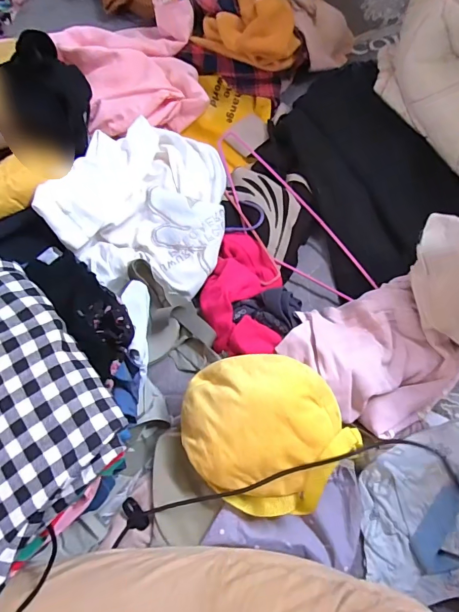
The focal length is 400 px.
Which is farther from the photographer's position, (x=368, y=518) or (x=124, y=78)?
(x=124, y=78)

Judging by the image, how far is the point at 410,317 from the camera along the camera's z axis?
548mm

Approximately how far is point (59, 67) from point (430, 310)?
2.093 feet

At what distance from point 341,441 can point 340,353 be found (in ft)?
0.34

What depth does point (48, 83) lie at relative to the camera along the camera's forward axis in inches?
23.88

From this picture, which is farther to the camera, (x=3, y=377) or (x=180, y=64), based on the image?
(x=180, y=64)

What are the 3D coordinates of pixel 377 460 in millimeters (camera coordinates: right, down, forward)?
(183, 191, 499)

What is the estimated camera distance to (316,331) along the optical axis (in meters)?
0.51

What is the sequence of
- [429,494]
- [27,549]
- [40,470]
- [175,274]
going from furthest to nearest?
[175,274], [429,494], [27,549], [40,470]

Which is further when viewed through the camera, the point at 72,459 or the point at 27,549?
the point at 27,549

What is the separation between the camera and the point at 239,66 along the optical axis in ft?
2.35

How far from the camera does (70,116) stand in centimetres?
66.6

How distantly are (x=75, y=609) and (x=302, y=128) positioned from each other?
729 mm

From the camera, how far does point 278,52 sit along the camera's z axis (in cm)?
67.4

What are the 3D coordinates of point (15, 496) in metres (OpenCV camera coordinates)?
(-0.186, 0.165, 0.350)

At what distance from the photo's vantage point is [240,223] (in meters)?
0.65

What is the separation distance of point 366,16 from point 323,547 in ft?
3.26

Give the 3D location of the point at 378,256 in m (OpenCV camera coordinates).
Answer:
(0.223, -0.075, 0.604)

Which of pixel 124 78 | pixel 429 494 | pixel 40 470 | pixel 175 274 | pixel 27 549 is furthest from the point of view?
pixel 124 78

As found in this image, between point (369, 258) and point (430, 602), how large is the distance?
43.4 cm

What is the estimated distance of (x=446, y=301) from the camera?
0.51 m

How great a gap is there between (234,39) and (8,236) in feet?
1.56

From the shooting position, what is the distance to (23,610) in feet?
1.35
